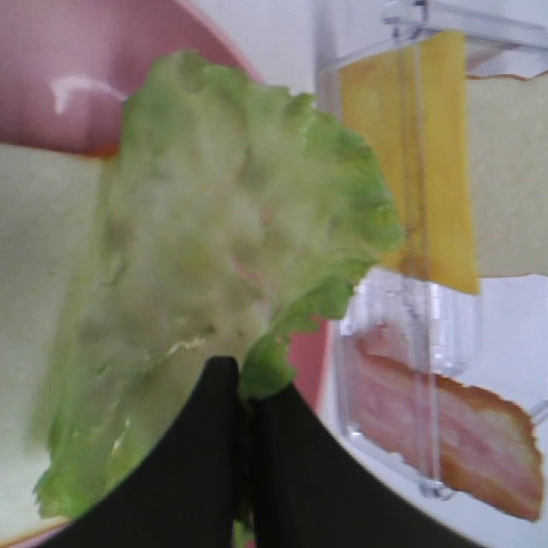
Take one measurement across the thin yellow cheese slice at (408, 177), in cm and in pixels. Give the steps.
Real span ~ 8.2 cm
Endpoints: (401, 51), (414, 276)
Span in the image = sqrt((414 - 401)**2 + (276 - 51)**2) = 225 px
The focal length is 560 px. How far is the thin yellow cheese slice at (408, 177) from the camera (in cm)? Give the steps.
Depth = focal length * real span / span in the image = 560 * 8.2 / 225 = 20.4 cm
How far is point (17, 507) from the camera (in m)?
0.143
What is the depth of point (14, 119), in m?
0.155
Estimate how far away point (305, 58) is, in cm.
23.5
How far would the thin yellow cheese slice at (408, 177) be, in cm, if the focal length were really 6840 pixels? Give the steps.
Depth = focal length * real span / span in the image = 6840 * 8.2 / 225 = 249.3 cm
